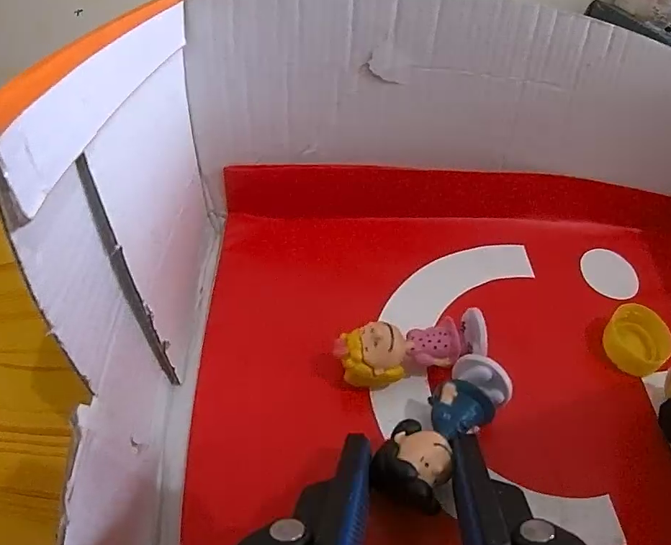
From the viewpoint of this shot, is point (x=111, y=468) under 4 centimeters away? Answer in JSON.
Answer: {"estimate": false}
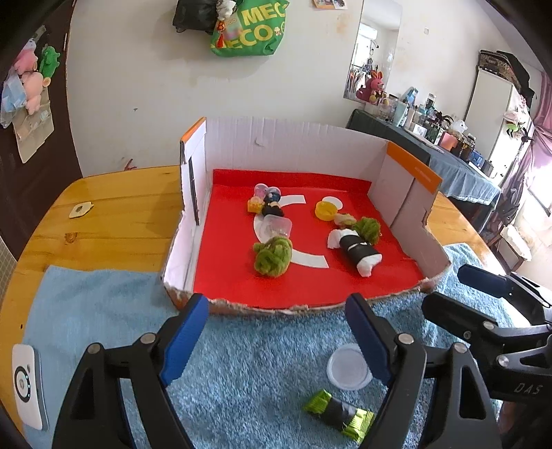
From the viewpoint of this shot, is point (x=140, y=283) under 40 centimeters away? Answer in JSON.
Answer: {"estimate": true}
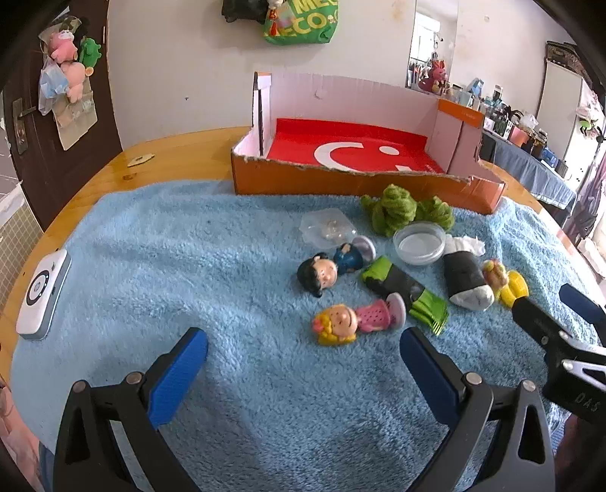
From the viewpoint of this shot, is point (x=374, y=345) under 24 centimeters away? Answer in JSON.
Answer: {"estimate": true}
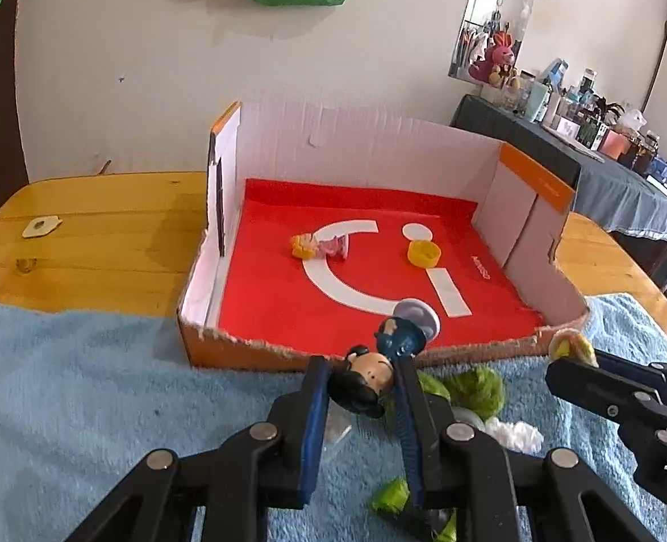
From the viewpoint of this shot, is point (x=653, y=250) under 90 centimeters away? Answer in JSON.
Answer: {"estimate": false}
